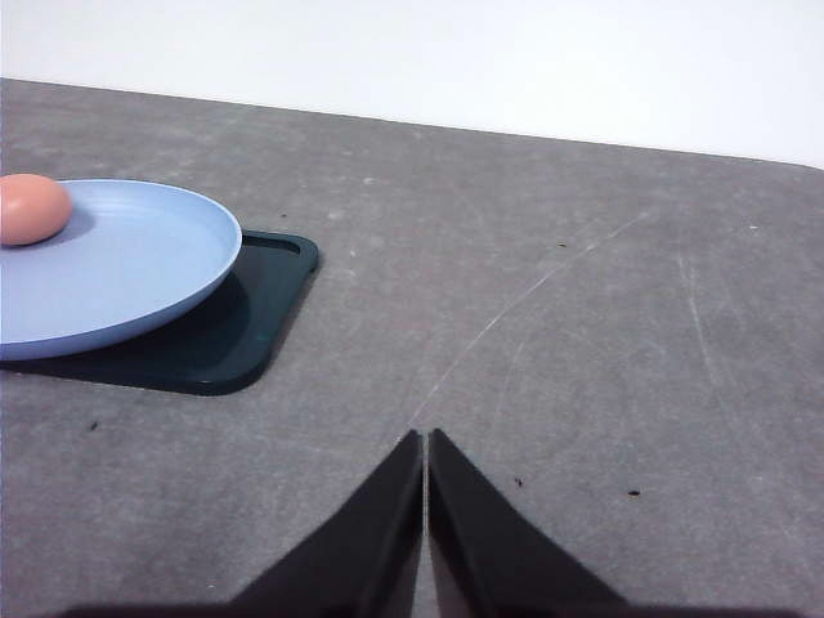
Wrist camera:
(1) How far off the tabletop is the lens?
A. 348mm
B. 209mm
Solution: B. 209mm
